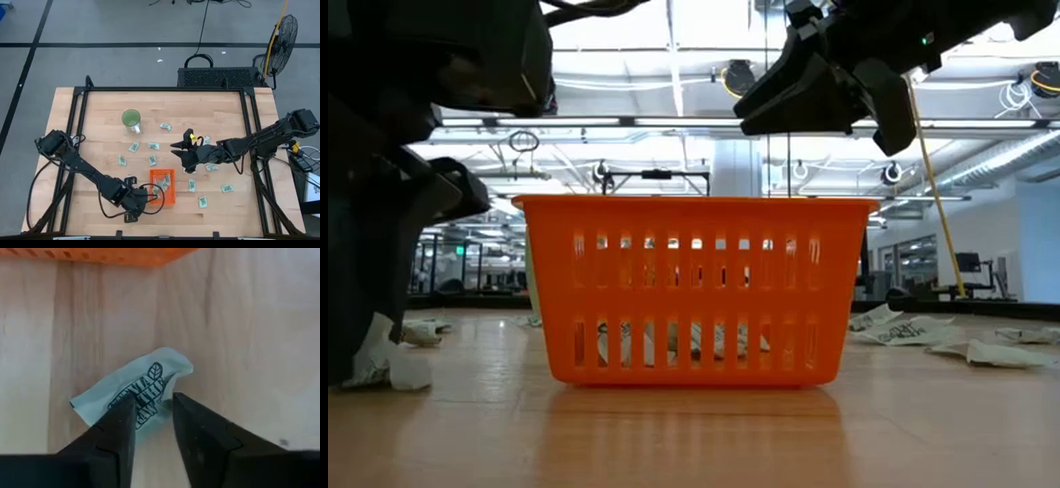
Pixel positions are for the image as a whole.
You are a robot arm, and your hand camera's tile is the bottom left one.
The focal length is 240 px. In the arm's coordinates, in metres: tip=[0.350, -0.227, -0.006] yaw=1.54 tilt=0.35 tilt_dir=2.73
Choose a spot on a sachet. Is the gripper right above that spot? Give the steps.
Sachet: pixel (149, 406)
Where the gripper would land: (151, 400)
Error right in the picture ≈ -0.001 m
Error up in the picture ≈ -0.003 m
Picture right, in the arm's axes = (cos(yaw), sin(yaw)) = (cos(1.54), sin(1.54)) = (0.031, 1.000)
Picture up, in the arm's axes = (-sin(yaw), cos(yaw)) = (-1.000, 0.031)
Move = error right * picture right + error up * picture up = -0.001 * (0.031, 1.000) + (-0.003) * (-1.000, 0.031) = (0.003, -0.001) m
Target = tip + move = (0.350, -0.227) + (0.003, -0.001) = (0.353, -0.228) m
Distance to move = sqrt(0.003^2 + (-0.001)^2) = 0.003 m
Lined up (within 0.02 m)? 0.003 < 0.02, so yes
